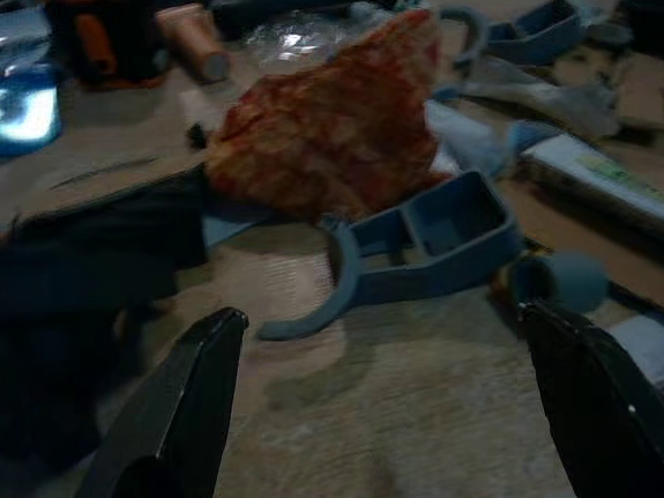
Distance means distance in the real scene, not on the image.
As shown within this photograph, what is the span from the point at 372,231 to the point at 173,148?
7.40 inches

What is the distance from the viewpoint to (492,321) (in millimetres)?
220

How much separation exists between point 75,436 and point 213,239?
0.126 meters

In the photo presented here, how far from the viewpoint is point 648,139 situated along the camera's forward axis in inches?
12.39

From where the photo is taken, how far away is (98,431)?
0.196m

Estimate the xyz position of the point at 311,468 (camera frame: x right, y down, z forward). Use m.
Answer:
(-0.008, 0.084, 0.180)

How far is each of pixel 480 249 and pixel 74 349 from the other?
17.2cm

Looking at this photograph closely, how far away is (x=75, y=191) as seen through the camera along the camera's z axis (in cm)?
27.1

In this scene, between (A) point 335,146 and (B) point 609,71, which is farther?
(B) point 609,71

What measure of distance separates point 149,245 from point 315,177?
0.095 m

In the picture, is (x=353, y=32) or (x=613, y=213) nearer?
(x=613, y=213)

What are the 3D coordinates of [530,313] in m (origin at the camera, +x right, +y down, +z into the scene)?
(0.044, 0.014, 0.104)

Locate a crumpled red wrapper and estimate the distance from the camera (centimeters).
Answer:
(333, 126), 25.8 centimeters

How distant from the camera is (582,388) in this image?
3.24 inches

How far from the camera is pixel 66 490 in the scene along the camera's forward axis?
182mm

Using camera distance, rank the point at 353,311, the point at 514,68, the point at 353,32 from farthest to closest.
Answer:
the point at 353,32
the point at 514,68
the point at 353,311

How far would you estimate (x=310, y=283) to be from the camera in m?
0.247

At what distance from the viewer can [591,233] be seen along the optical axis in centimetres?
24.7
